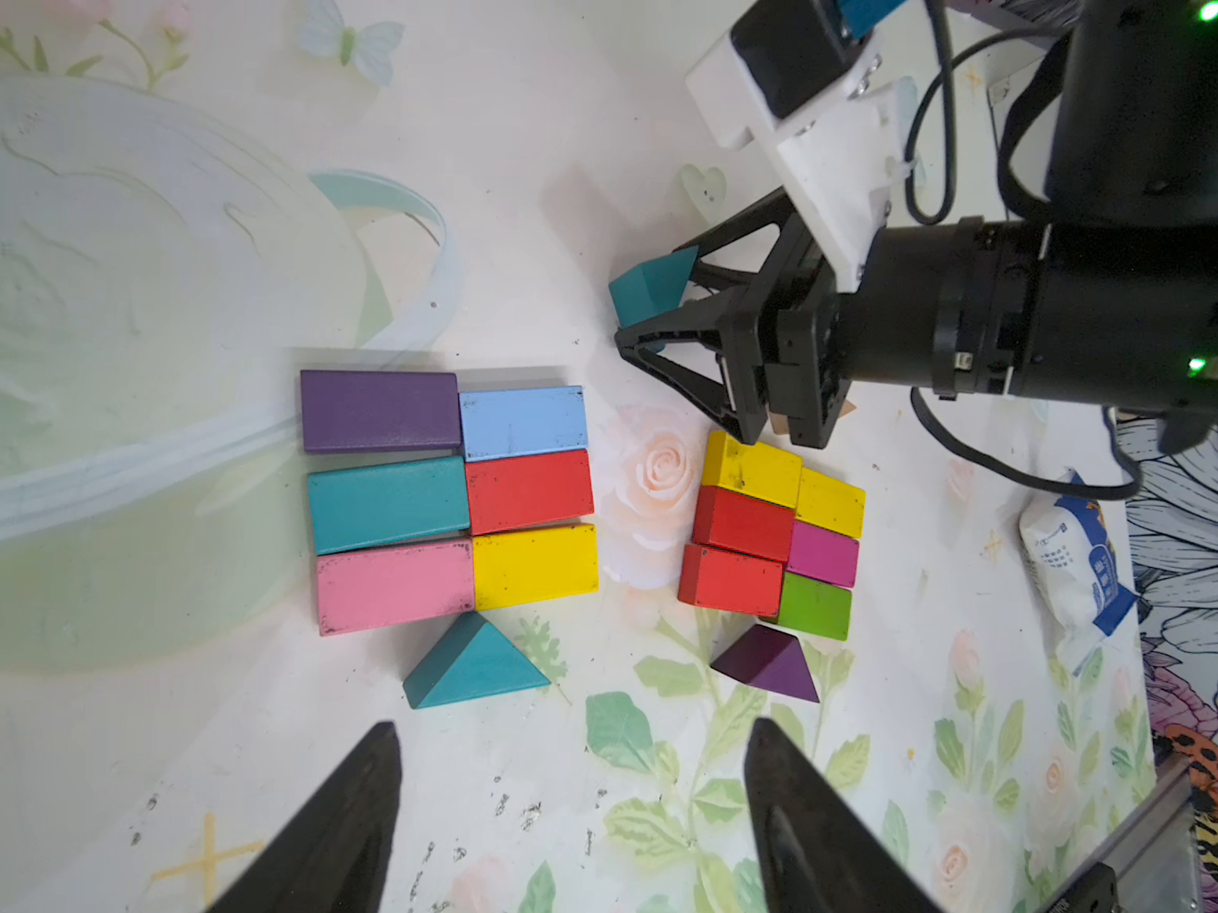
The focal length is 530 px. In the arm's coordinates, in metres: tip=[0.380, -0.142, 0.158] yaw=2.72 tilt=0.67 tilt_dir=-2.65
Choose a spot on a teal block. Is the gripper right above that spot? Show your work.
Teal block: pixel (472, 664)
Where the gripper would land: (436, 600)
Gap right in the image ≈ 0.011 m
Gap up in the image ≈ -0.022 m
Image right, in the arm's axes = (cos(yaw), sin(yaw)) = (cos(2.72), sin(2.72)) = (-0.912, 0.409)
Image up, in the arm's axes = (-sin(yaw), cos(yaw)) = (-0.409, -0.912)
Move = gap right × image right + gap up × image up = 0.011 × (-0.912, 0.409) + (-0.022) × (-0.409, -0.912) = (-0.001, 0.025) m
New position = tip + move = (0.380, -0.142) + (-0.001, 0.025) = (0.379, -0.117) m
Distance to move = √((-0.001)² + 0.025²) = 0.025 m
Lined up (within 0.02 m)? 0.025 ≥ 0.02, so no
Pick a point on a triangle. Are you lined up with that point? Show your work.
Triangle: pixel (760, 661)
Where the gripper would land: (436, 600)
Gap right in the image ≈ 0.170 m
Gap up in the image ≈ -0.047 m
Image right, in the arm's axes = (cos(yaw), sin(yaw)) = (cos(2.72), sin(2.72)) = (-0.912, 0.409)
Image up, in the arm's axes = (-sin(yaw), cos(yaw)) = (-0.409, -0.912)
Move = gap right × image right + gap up × image up = 0.170 × (-0.912, 0.409) + (-0.047) × (-0.409, -0.912) = (-0.136, 0.112) m
New position = tip + move = (0.380, -0.142) + (-0.136, 0.112) = (0.244, -0.030) m
Distance to move = √((-0.136)² + 0.112²) = 0.176 m
Lined up (within 0.02 m)? 0.176 ≥ 0.02, so no
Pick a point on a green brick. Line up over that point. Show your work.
Green brick: pixel (812, 605)
Where the gripper would land: (436, 600)
Gap right in the image ≈ 0.221 m
Gap up in the image ≈ -0.025 m
Image right, in the arm's axes = (cos(yaw), sin(yaw)) = (cos(2.72), sin(2.72)) = (-0.912, 0.409)
Image up, in the arm's axes = (-sin(yaw), cos(yaw)) = (-0.409, -0.912)
Move = gap right × image right + gap up × image up = 0.221 × (-0.912, 0.409) + (-0.025) × (-0.409, -0.912) = (-0.191, 0.113) m
New position = tip + move = (0.380, -0.142) + (-0.191, 0.113) = (0.189, -0.029) m
Distance to move = √((-0.191)² + 0.113²) = 0.222 m
Lined up to begin with (within 0.02 m)? 0.222 ≥ 0.02, so no
